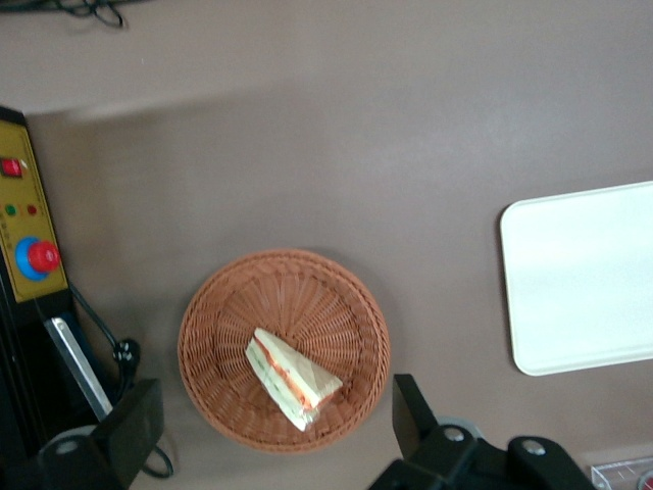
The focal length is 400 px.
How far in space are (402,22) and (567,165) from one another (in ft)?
1.034

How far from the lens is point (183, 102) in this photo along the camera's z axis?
0.567m

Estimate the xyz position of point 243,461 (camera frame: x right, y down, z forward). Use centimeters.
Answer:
(-13.6, 33.4, 62.2)

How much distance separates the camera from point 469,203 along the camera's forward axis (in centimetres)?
58.0

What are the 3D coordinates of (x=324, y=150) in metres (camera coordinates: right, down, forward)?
(-0.006, -0.145, 0.574)

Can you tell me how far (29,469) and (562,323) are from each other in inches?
25.85

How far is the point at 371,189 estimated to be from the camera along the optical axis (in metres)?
0.579

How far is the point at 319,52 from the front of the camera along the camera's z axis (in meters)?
0.560

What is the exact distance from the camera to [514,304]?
1.942ft

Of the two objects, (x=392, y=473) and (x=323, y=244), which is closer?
(x=392, y=473)

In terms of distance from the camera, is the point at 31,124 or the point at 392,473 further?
the point at 31,124

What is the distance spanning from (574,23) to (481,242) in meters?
0.332

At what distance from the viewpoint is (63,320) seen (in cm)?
53.0

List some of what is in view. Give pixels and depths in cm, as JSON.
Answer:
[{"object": "basket", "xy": [225, 316], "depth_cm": 58.4}, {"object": "tray", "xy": [583, 276], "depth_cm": 58.6}, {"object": "sandwich", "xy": [288, 377], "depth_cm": 51.4}]

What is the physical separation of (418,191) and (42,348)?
0.557m

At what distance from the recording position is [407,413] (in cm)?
12.4

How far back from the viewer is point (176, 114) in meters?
0.569
